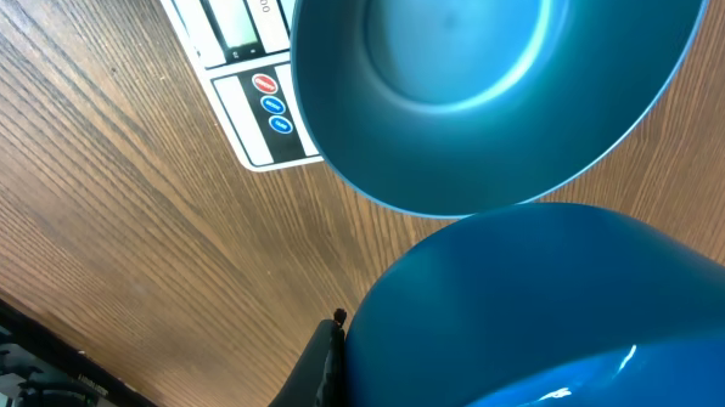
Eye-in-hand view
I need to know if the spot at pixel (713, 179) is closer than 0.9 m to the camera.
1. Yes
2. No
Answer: 1. Yes
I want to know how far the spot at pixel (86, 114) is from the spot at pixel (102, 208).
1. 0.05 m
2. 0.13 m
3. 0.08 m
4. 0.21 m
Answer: 3. 0.08 m
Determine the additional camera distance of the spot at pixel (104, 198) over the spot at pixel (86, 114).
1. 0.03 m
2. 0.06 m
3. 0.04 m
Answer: 3. 0.04 m
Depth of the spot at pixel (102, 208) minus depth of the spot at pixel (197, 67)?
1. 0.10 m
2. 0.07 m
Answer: 2. 0.07 m
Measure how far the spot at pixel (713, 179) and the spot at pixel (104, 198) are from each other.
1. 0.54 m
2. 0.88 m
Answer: 1. 0.54 m
